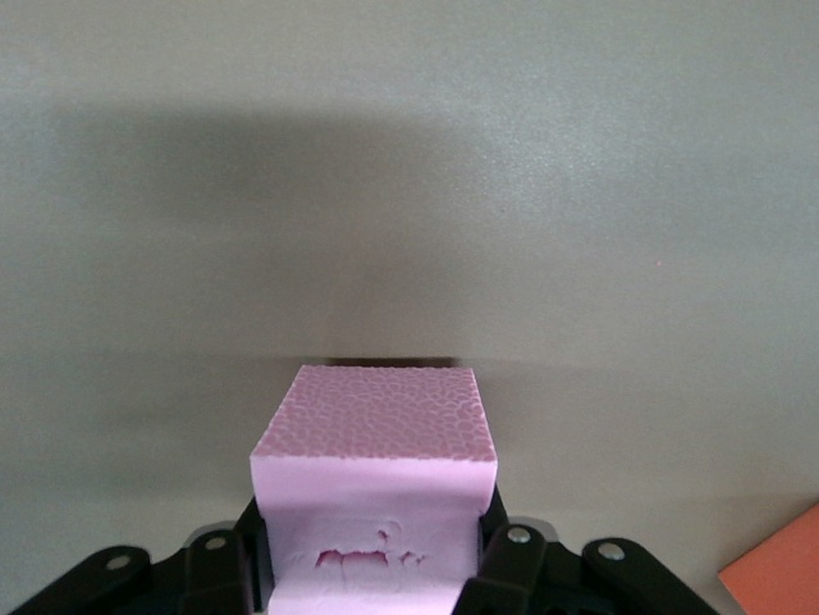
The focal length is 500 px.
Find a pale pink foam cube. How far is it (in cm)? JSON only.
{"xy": [374, 461], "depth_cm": 11.7}
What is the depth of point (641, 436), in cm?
19.8
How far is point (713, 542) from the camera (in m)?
0.21
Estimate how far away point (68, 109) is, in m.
0.15
